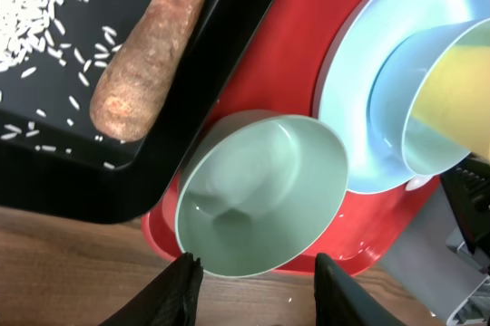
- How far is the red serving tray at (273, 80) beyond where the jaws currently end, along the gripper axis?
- 128mm along the approach axis.
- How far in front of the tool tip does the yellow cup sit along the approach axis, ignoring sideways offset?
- Around 103mm forward.
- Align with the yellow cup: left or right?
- From what I can see, right.
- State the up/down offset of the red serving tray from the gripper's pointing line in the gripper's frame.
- A correction of 36mm up.
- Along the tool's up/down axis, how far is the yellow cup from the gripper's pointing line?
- Shift 29mm up to line up.
